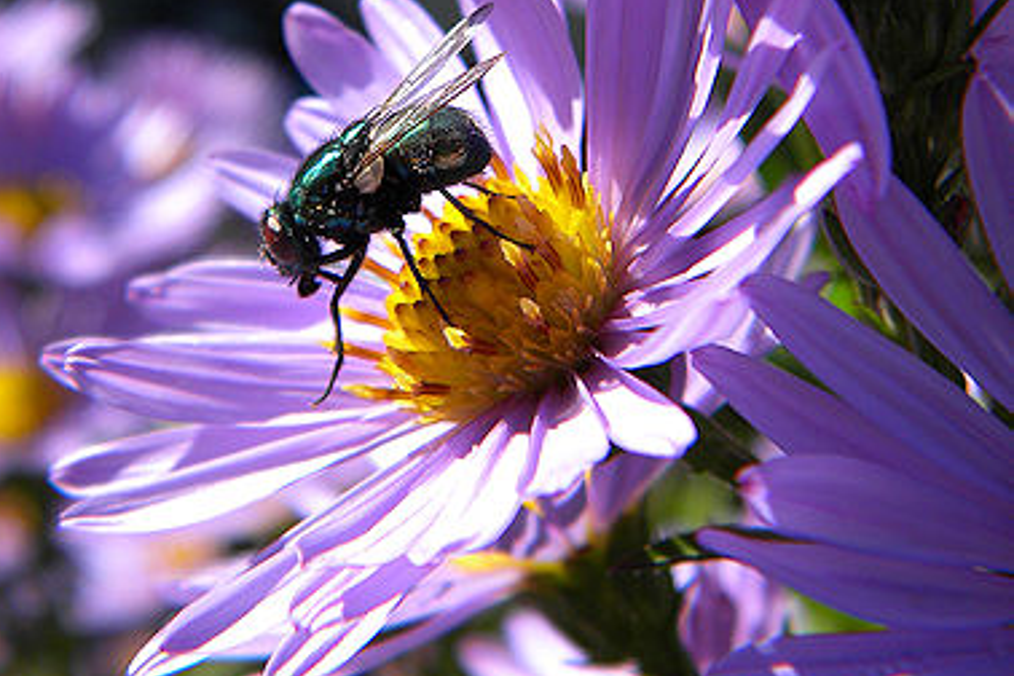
**Question:** i need the depth for the flower disc floret seen at <500, 293>
Give it in metres.
**Answer:** 0.078 metres

**Question:** Could you tell me how far apart the purple aster flower seen at <511, 323> and the green metallic fly seen at <379, 181> really are (metres)?
**Answer:** 0.008 metres

